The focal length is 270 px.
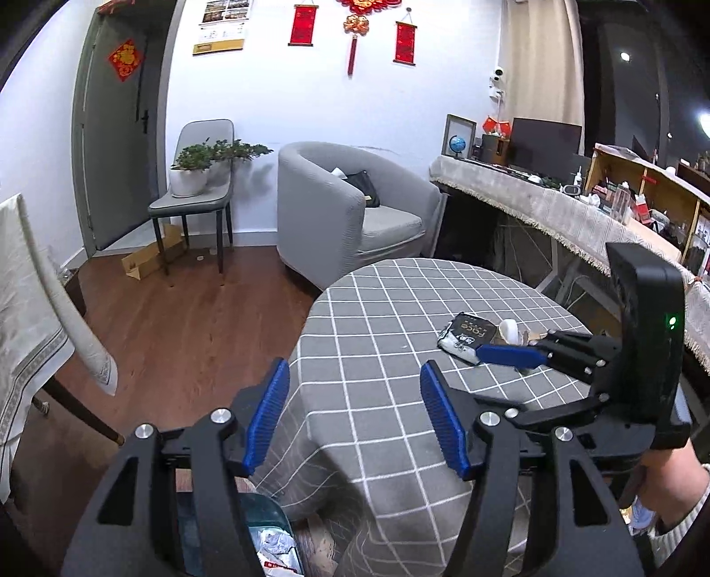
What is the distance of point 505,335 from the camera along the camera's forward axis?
0.287 m

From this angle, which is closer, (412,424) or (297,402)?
(412,424)

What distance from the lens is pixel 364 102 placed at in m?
1.336

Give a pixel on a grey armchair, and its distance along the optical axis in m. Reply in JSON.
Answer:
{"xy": [346, 213], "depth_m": 0.896}

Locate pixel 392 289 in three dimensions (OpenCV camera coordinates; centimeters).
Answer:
(5.9, -0.7, 39.7)

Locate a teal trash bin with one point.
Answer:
(266, 533)

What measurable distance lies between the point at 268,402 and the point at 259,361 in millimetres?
893

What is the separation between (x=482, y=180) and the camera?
48.29 inches

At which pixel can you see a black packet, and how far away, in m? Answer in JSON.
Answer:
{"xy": [467, 337], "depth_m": 0.286}

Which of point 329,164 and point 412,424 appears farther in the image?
point 329,164

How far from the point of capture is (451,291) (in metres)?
0.410

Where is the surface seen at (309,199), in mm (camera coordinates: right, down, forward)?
(-167, -363, 999)

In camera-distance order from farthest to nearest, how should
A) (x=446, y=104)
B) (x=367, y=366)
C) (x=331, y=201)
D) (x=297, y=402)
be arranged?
(x=446, y=104) → (x=331, y=201) → (x=367, y=366) → (x=297, y=402)

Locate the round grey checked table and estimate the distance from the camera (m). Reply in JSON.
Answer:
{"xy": [386, 311], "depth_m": 0.348}

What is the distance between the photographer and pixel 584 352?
0.145m

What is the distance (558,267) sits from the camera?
106.9 centimetres

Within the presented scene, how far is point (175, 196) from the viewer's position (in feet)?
3.602

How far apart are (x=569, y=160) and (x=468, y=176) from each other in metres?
0.627

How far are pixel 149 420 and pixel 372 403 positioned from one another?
31.92 inches

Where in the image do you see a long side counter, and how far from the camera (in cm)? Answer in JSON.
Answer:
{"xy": [555, 209], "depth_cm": 82.0}

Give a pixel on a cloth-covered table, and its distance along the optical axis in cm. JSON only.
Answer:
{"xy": [399, 385], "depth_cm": 24.9}

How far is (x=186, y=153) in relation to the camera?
38.07 inches

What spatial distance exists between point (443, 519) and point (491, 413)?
0.139m
